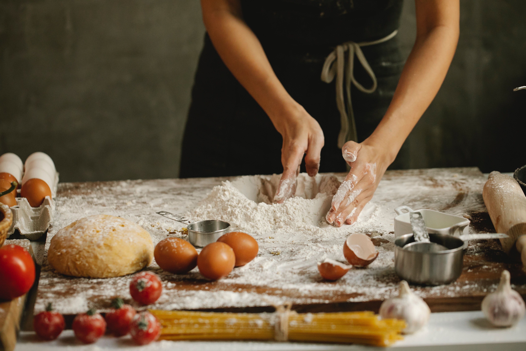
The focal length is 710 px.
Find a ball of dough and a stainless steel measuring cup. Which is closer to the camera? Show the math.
Ball of dough: pixel (100, 247), depth ≈ 83.0 cm
Stainless steel measuring cup: pixel (200, 229), depth ≈ 95.6 cm
Depths: 83.0 < 95.6
Answer: ball of dough
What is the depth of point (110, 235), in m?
0.85
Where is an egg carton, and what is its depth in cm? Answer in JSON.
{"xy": [33, 215], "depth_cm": 97.8}
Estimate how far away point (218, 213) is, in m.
1.02
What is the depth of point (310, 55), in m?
1.24
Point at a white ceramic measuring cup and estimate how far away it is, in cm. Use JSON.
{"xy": [431, 222], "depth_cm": 91.7}
